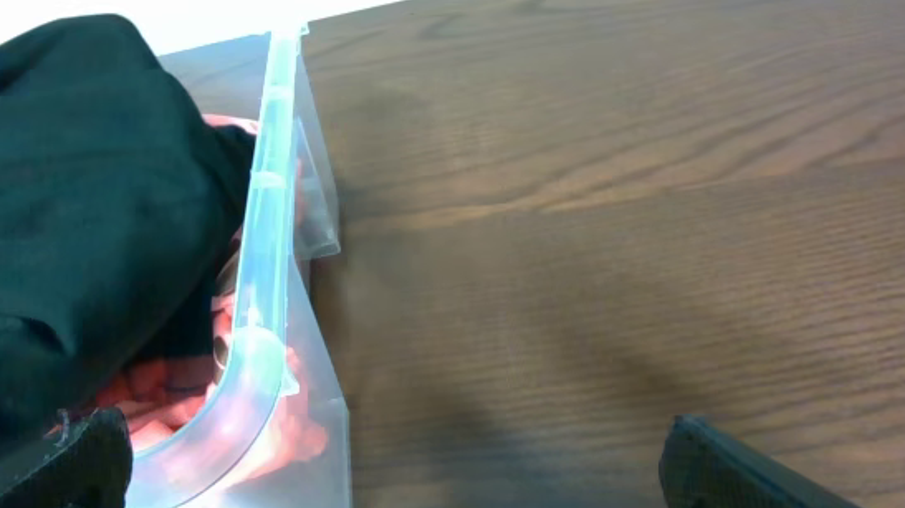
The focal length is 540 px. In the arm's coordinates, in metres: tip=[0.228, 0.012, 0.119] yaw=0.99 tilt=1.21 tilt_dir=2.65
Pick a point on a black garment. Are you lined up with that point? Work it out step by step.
Black garment: pixel (20, 212)
Spot straight below the gripper: below the picture
Error right in the picture ≈ -0.120 m
Error up in the picture ≈ 0.088 m
Picture right, in the arm's axes = (cos(yaw), sin(yaw)) = (cos(0.99), sin(0.99)) = (0.549, 0.836)
Picture up, in the arm's axes = (-sin(yaw), cos(yaw)) = (-0.836, 0.549)
Move = error right × picture right + error up × picture up = -0.120 × (0.549, 0.836) + 0.088 × (-0.836, 0.549) = (-0.139, -0.052) m
New position = tip + move = (0.228, 0.012) + (-0.139, -0.052) = (0.089, -0.040) m
Distance to move = √((-0.139)² + (-0.052)²) = 0.148 m
Lined up (within 0.02 m)? 0.148 ≥ 0.02, so no
